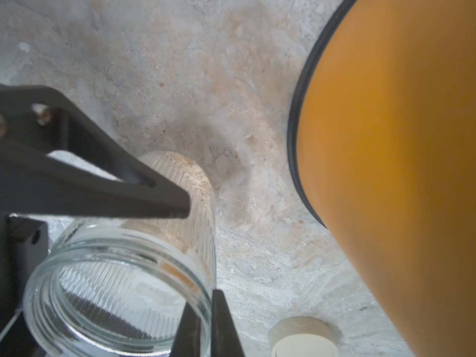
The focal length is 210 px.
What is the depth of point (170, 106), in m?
0.186
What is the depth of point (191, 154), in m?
0.200
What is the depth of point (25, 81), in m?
0.190
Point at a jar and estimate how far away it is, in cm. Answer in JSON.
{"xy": [110, 305], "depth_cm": 12.3}
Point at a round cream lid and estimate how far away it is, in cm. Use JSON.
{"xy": [301, 336], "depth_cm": 25.8}
